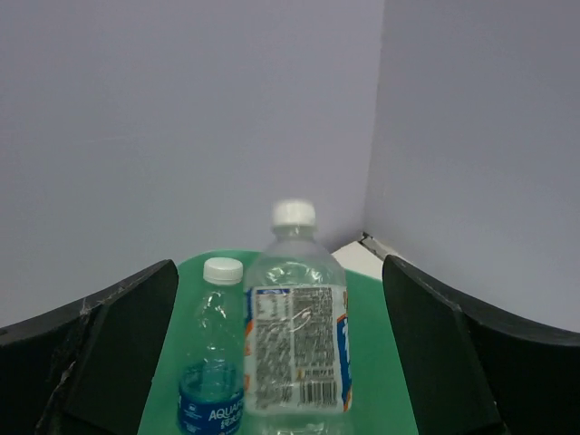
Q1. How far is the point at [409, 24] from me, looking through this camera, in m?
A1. 0.491

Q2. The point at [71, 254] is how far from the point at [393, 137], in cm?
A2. 49.2

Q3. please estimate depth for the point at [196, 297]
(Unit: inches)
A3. 11.5

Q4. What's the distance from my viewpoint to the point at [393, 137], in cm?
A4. 59.2

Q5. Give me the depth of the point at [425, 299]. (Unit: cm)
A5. 10.4

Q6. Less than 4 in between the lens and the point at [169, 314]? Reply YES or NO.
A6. NO

